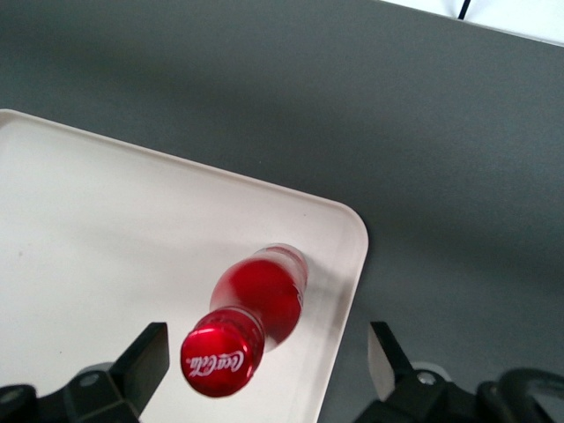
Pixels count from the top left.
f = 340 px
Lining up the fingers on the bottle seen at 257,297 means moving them 0.4 cm to the left and 0.9 cm up.
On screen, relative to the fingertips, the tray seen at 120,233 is higher.
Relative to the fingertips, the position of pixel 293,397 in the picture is lower.
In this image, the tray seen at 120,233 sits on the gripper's left.
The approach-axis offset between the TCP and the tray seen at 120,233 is 16.1 cm.
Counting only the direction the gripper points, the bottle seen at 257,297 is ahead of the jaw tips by 1.4 cm.
